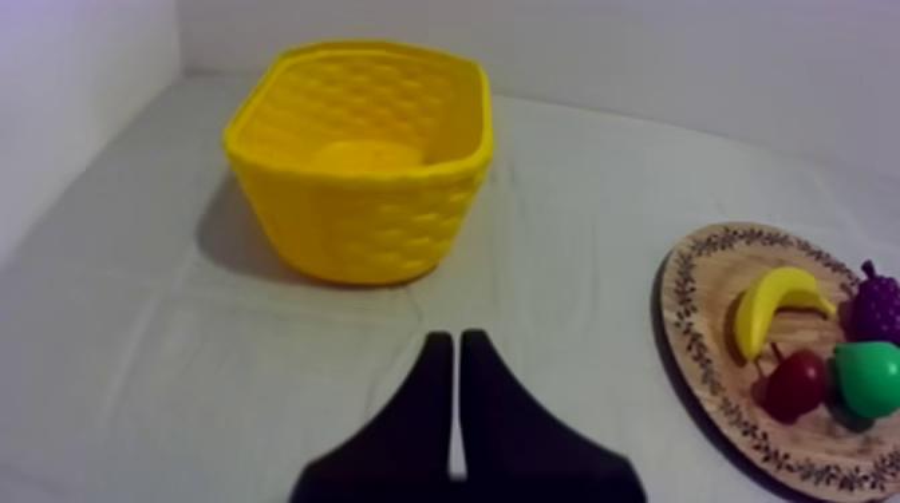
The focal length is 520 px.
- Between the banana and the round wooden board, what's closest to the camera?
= round wooden board
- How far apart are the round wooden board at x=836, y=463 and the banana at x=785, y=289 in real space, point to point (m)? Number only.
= 0.167
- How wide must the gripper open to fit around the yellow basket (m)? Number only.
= 0.171
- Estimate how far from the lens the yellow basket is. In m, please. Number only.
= 0.516
